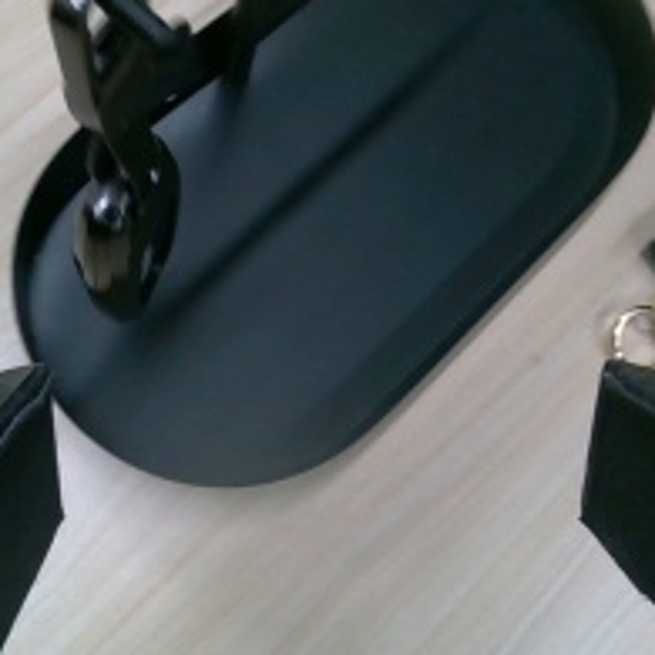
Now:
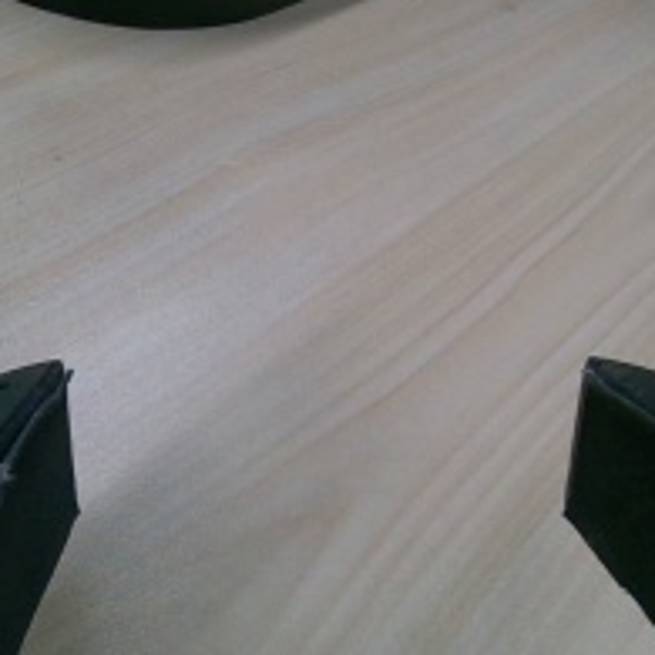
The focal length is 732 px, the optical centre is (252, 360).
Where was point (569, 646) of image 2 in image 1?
out of view
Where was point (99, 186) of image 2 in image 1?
[251, 624]
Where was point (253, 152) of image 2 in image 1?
[344, 570]
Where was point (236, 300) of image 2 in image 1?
out of view
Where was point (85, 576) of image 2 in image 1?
out of view
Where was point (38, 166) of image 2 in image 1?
[215, 617]
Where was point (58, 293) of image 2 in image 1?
out of view
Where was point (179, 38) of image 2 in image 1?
[289, 480]
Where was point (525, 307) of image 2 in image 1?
[526, 653]
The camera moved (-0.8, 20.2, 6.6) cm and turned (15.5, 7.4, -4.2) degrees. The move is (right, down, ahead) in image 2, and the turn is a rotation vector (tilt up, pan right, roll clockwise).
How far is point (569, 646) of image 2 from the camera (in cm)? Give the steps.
Match in image 1: out of view, so can't triangulate
Estimated depth ~ 14.3 cm
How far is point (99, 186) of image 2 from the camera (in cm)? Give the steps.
Match in image 1: (251, 624)
Lens distortion: small
Without the rotation = (251, 624) rotated by (-15.5, -7.4, 4.2) degrees = (117, 879)
Parallax in y = 879 - 186 = 693 px
Pixels from centre = 879 - 360 = 519 px
Depth = (focal length * move down - pixels from centre * move ahead) / parallax = (732 * 20.2 - 519 * 6.6) / 693 = (14786.4 - 3425.4) / 693 = 11361 / 693 = 16.4 cm
